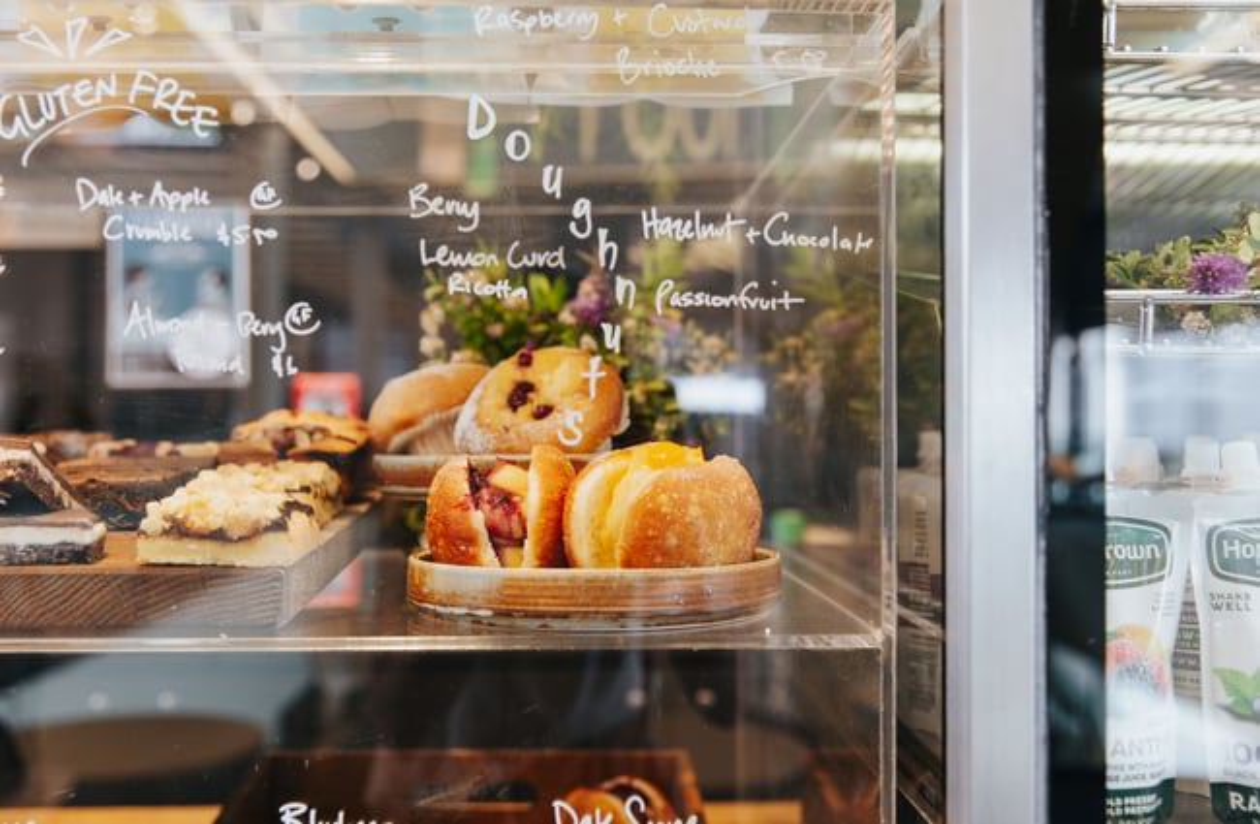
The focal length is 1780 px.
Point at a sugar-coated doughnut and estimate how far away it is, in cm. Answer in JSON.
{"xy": [661, 510], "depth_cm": 84.0}
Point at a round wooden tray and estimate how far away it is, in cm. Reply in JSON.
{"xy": [598, 592], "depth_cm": 83.8}
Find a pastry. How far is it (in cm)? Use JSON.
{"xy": [241, 516], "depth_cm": 84.2}
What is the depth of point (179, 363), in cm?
85.8
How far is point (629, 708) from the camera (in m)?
0.898
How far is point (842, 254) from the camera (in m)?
0.846
